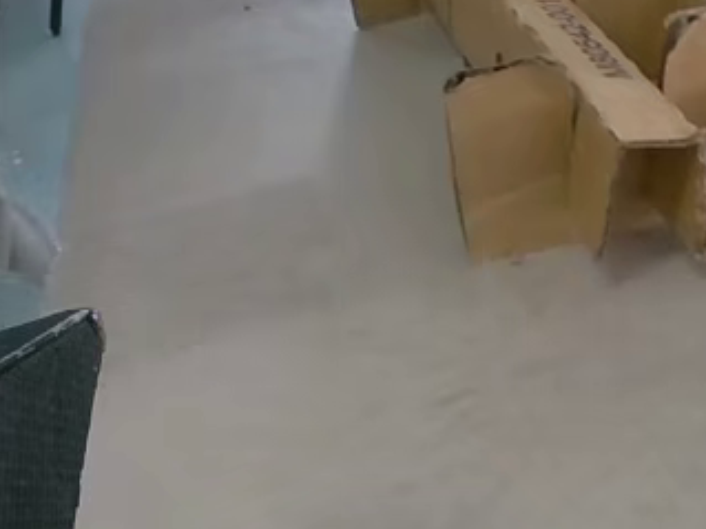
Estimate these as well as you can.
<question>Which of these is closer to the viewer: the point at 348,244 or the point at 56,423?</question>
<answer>point at 56,423</answer>
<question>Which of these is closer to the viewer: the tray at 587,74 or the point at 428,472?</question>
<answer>point at 428,472</answer>
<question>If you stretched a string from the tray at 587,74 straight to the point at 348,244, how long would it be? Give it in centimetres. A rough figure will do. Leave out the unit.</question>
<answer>6</answer>
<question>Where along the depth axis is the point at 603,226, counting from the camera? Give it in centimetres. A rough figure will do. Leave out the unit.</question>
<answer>18</answer>
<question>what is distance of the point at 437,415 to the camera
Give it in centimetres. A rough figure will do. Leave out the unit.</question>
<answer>16</answer>
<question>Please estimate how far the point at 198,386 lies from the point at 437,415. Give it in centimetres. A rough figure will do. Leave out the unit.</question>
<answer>5</answer>
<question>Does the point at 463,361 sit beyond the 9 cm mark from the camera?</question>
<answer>yes</answer>
